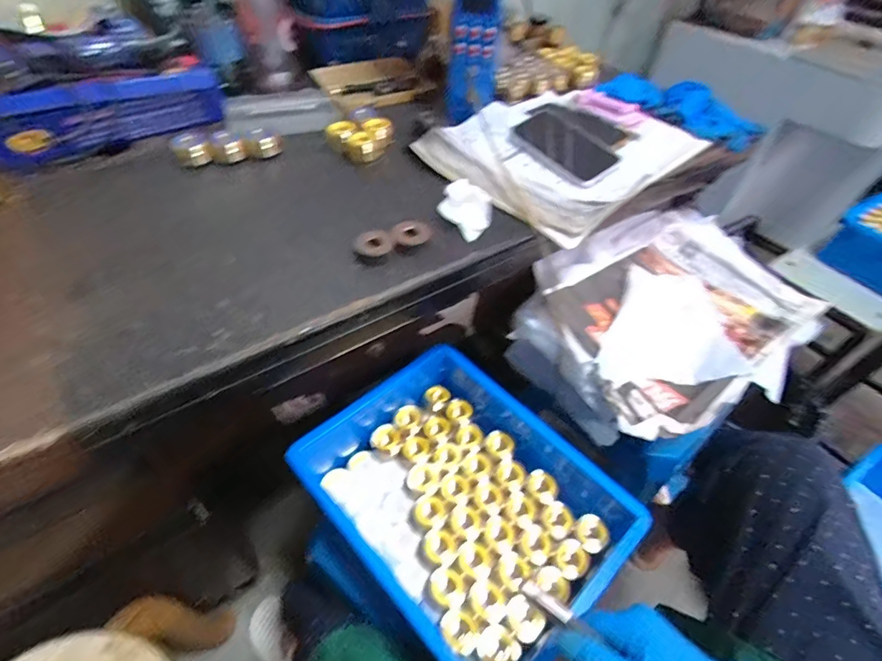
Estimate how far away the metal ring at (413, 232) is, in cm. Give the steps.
Edges: (390, 234), (432, 233)
Physical size across the view ≈ 4.6 cm
Size in pixels = √((432 - 390)² + (234 - 233)²) = 42 px
Focal length ≈ 440 px
Depth = focal length · physical size / size in pixels = 440 · 4.6 / 42 = 48.2 cm
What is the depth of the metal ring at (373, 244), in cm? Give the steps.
Edges: (353, 244), (393, 244)
Physical size across the view ≈ 4.2 cm
Size in pixels = 393 - 353 = 40 px
Depth = focal length · physical size / size in pixels = 440 · 4.2 / 40 = 46.2 cm
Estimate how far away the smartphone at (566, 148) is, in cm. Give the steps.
Edges: (529, 113), (598, 176)
Physical size across the view ≈ 12.5 cm
Size in pixels = √((598 - 529)² + (176 - 113)²) = 93 px
Depth = focal length · physical size / size in pixels = 440 · 12.5 / 93 = 59.1 cm
